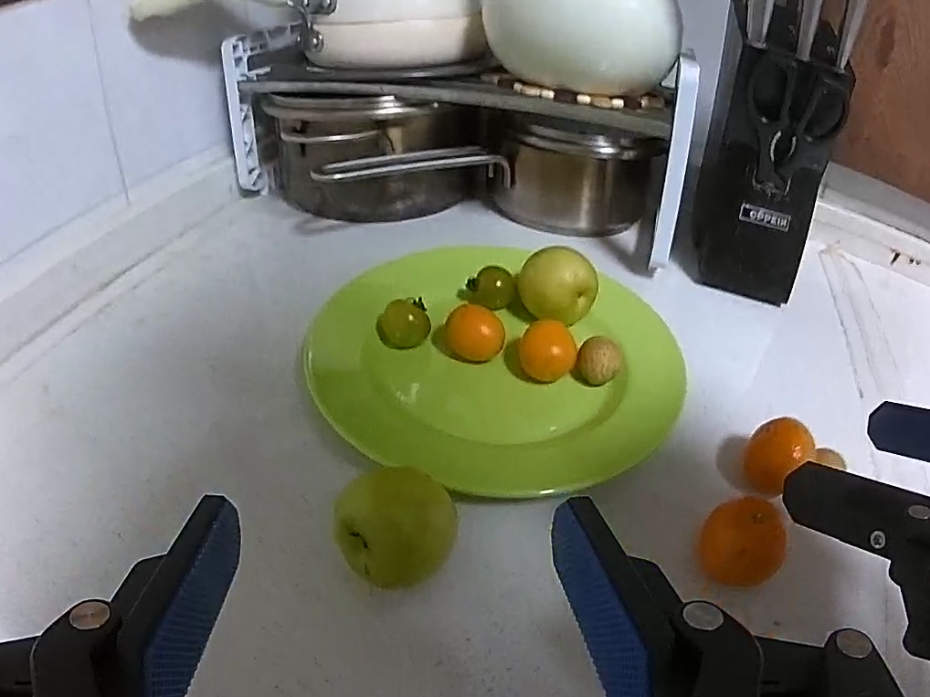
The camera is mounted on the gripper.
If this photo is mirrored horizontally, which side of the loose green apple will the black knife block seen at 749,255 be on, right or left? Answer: left
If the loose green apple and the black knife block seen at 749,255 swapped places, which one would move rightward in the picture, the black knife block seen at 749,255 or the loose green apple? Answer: the loose green apple
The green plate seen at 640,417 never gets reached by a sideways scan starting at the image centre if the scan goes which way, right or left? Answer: left
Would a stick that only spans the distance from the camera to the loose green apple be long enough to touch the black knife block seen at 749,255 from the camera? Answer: no
